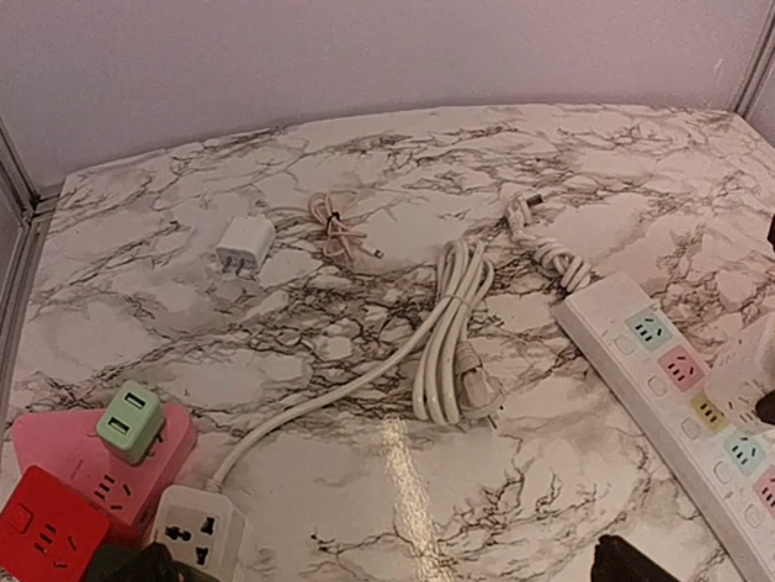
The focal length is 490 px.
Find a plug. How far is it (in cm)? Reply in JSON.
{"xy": [244, 247], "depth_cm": 41.0}
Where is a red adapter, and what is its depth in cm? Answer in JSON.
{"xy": [45, 536], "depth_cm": 19.6}
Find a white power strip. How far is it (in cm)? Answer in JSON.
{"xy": [755, 506], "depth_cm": 26.6}
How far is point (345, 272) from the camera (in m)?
0.427
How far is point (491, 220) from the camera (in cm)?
47.4
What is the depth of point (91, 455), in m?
0.276
